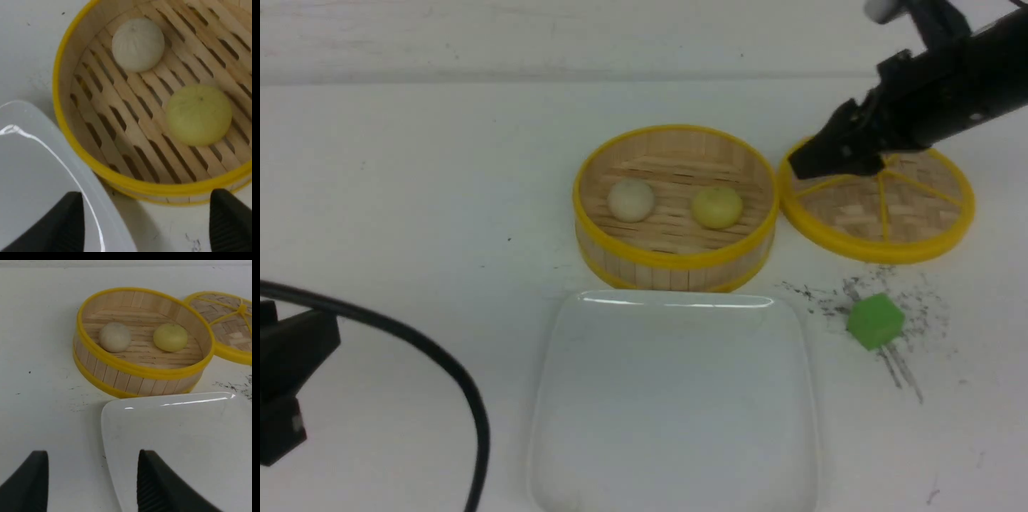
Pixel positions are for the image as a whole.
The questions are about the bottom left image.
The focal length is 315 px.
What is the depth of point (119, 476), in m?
0.39
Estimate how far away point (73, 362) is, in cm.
52.4
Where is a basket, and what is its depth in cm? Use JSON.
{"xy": [136, 380], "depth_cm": 45.1}
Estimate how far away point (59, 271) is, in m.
0.71
